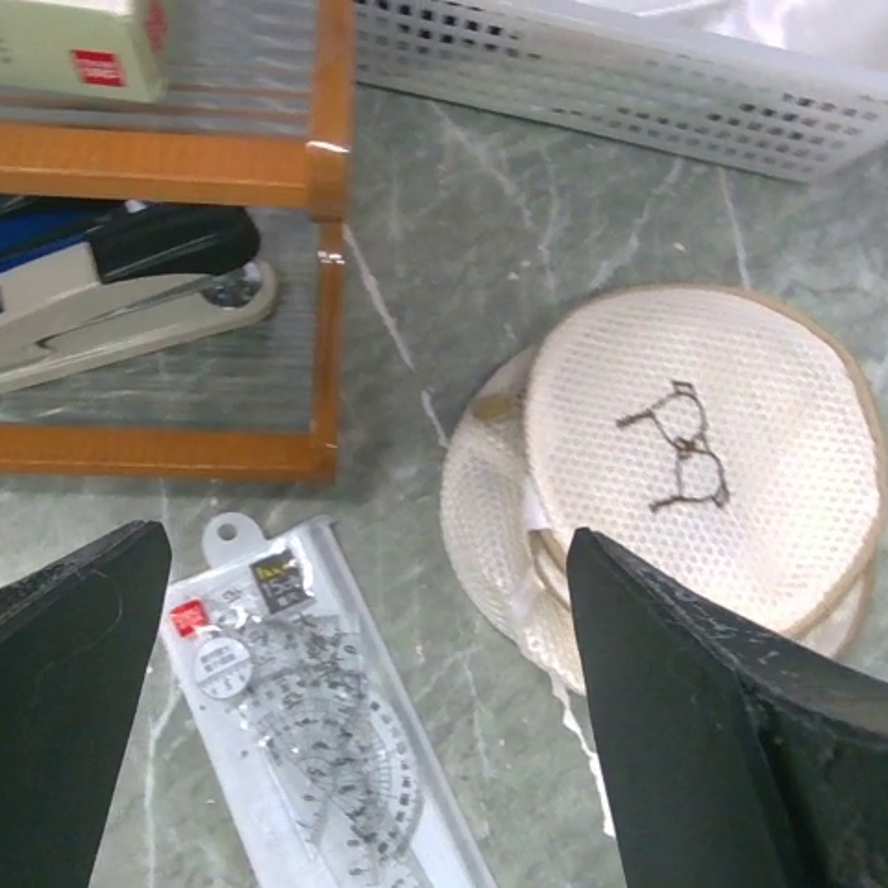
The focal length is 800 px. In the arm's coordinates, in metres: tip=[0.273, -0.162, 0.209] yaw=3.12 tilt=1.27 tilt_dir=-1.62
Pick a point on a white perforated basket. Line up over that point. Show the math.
White perforated basket: pixel (653, 84)
Where the gripper would land: (343, 667)
Gap right in the image ≈ 0.134 m
Gap up in the image ≈ 0.259 m
Image right, in the arm's axes = (cos(yaw), sin(yaw)) = (cos(3.12), sin(3.12)) = (-1.000, 0.022)
Image up, in the arm's axes = (-sin(yaw), cos(yaw)) = (-0.022, -1.000)
Move = gap right × image right + gap up × image up = 0.134 × (-1.000, 0.022) + 0.259 × (-0.022, -1.000) = (-0.140, -0.256) m
New position = tip + move = (0.273, -0.162) + (-0.140, -0.256) = (0.133, -0.418) m
Length of the move = √((-0.140)² + (-0.256)²) = 0.292 m
Already lined up (within 0.02 m)? 0.292 ≥ 0.02, so no
